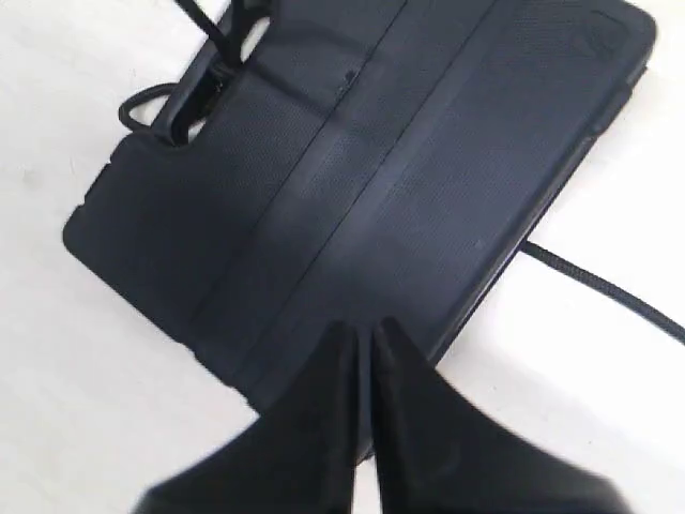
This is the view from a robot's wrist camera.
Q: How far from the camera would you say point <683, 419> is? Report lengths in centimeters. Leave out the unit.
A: 28
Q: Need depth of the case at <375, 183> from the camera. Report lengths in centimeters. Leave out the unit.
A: 26
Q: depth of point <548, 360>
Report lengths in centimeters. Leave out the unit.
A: 29
